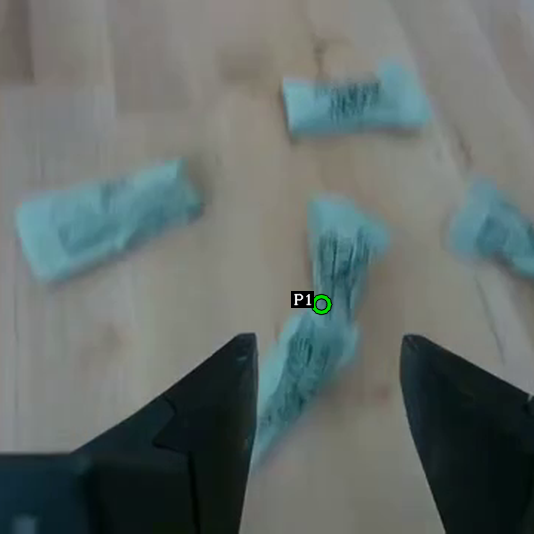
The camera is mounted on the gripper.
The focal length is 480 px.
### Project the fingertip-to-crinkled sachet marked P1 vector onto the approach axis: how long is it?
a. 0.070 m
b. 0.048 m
b. 0.048 m

